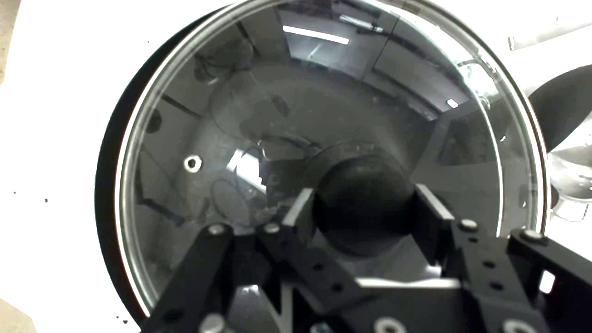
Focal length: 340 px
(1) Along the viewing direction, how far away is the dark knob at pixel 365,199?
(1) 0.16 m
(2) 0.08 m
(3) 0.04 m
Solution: 1
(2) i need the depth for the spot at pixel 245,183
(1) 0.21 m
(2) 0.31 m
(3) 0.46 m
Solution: 1
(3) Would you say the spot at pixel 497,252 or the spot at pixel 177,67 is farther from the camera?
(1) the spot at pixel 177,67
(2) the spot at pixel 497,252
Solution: 1
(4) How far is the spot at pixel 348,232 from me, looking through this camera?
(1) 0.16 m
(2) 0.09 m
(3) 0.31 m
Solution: 1
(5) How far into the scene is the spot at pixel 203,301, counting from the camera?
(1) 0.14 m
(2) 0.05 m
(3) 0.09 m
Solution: 3
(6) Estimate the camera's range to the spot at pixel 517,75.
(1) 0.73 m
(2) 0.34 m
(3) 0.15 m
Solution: 2
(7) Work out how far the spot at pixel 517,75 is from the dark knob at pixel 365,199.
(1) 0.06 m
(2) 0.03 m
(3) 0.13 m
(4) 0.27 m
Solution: 4
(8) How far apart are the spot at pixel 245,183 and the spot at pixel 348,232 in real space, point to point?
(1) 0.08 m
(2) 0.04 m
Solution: 1
